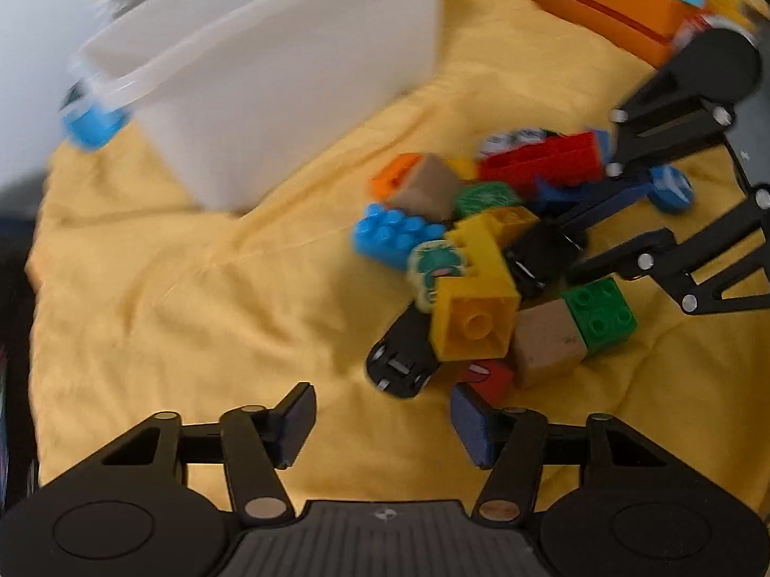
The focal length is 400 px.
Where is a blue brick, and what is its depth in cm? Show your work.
Position in the image: (386, 237)
Edge pixels: (387, 264), (405, 214)
Size in the image = √((405 - 387)² + (264 - 214)²) = 53 px
Physical size ≈ 2.8 cm
Depth = focal length × physical size / size in the image = 400 × 2.8 / 53 = 21.1 cm
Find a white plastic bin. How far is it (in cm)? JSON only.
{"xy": [250, 65], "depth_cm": 17.7}
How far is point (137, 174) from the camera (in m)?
0.284
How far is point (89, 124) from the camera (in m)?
0.171
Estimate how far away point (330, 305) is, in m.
0.209
